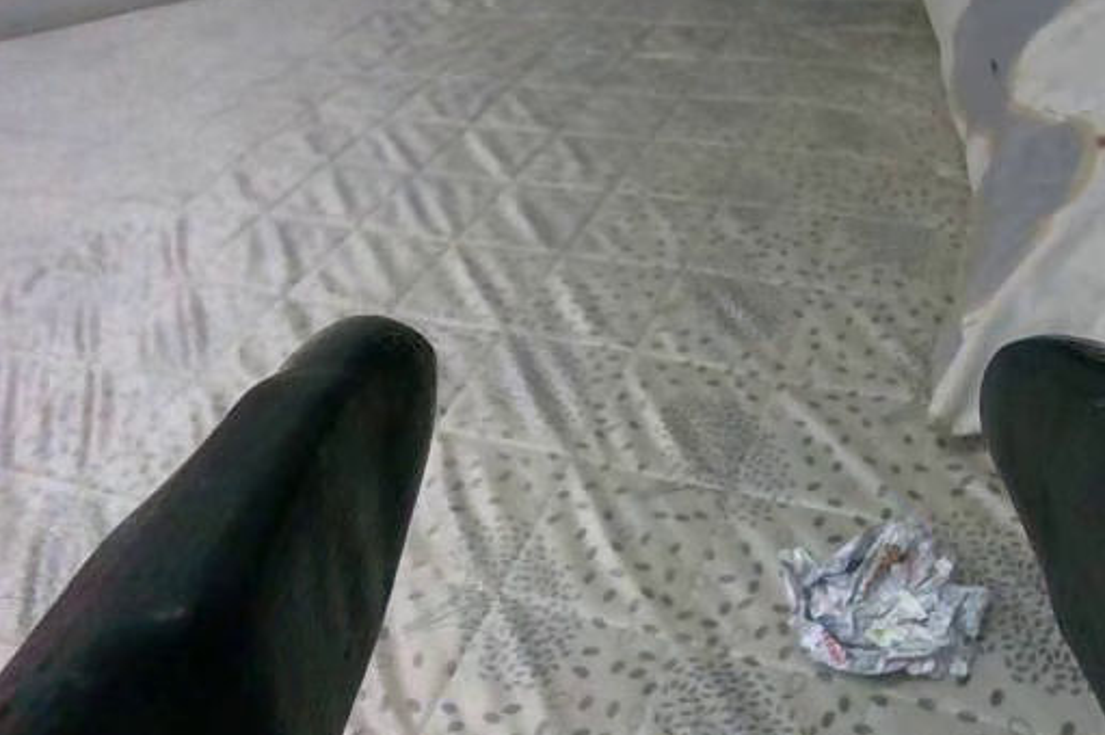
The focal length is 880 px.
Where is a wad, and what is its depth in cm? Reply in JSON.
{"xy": [887, 593], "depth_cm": 41.5}
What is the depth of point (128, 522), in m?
0.066
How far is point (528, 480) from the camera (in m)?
0.515
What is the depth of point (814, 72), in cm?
88.4
